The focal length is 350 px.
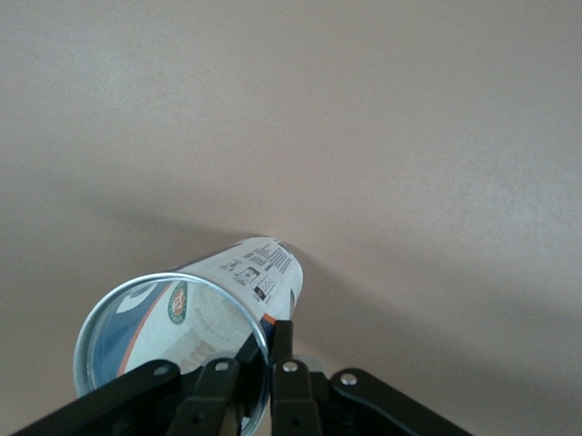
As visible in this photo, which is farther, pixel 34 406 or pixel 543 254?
pixel 34 406

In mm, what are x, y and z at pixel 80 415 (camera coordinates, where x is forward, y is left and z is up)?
(93, 57, -52)

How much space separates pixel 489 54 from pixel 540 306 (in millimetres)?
232

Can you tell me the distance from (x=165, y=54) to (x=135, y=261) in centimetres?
19.9

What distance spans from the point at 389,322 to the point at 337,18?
282mm

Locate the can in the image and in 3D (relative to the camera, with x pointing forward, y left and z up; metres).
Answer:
[209,309], at (0.234, 0.056, -0.058)

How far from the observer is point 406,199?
32.1 cm

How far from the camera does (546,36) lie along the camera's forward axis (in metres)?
0.30

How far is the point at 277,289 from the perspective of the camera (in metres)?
0.19

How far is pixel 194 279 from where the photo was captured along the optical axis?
0.492 ft

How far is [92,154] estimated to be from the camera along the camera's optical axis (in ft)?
1.12

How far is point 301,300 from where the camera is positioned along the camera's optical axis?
33.5cm

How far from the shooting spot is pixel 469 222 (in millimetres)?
318

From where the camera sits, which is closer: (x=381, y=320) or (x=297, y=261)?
(x=297, y=261)

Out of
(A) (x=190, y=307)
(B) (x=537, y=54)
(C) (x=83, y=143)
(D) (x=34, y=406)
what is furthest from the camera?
(D) (x=34, y=406)

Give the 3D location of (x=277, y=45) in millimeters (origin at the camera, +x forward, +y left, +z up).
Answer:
(320, 15, 161)

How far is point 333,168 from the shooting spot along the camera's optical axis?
324 mm

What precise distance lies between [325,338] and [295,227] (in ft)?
0.36
